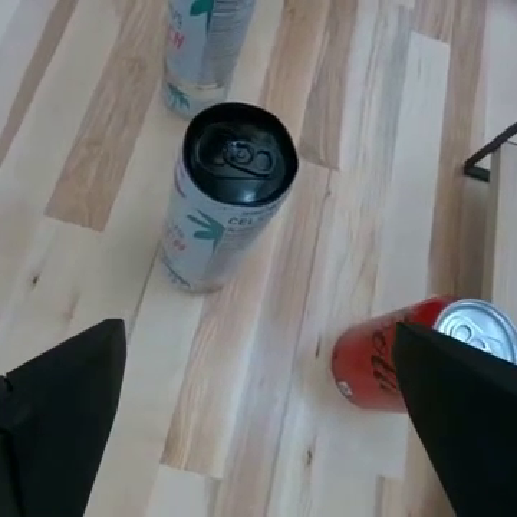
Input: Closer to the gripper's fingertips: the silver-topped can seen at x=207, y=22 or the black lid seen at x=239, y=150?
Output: the black lid
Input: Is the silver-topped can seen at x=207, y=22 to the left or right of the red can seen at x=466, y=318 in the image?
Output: left
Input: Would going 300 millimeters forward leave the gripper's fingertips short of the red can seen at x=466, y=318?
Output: nope
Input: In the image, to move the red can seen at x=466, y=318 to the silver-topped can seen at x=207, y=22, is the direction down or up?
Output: up
